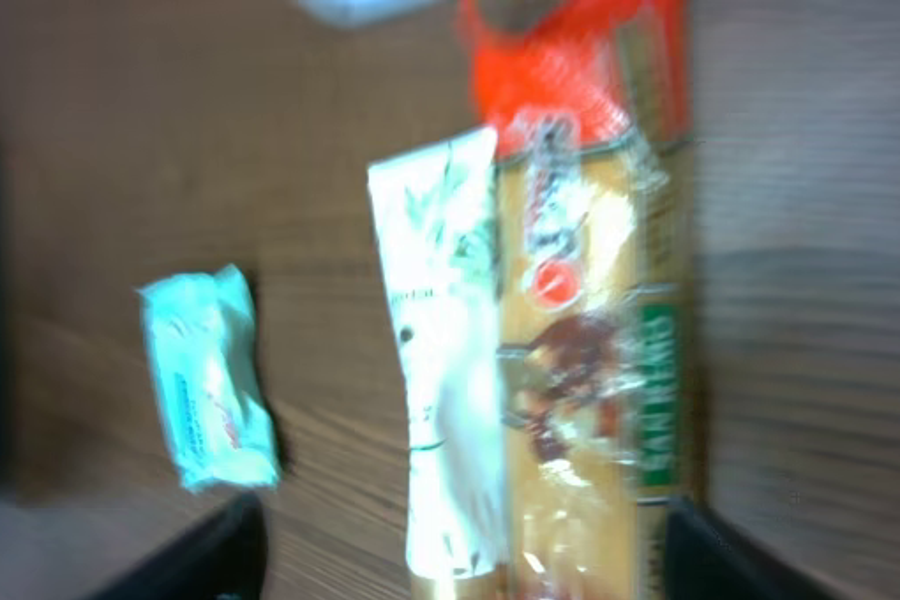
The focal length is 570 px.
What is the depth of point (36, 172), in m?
0.444
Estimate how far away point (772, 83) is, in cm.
20.8
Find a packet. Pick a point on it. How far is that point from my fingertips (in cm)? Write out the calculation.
Where the fingertips would meet: at (461, 525), depth ~ 9.5 cm
Packet: at (198, 316), depth ~ 32.8 cm
Ahead = object depth - fingertip depth = 32.8 - 9.5 = 23.3 cm
Right of the fingertips ~ -15.2 cm
Down from the fingertips ~ -3.4 cm
Distance = sqrt(ahead**2 + right**2 + down**2) = sqrt(23.3**2 + (-15.2)**2 + (-3.4)**2) = 28.0 cm
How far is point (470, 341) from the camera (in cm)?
23.5
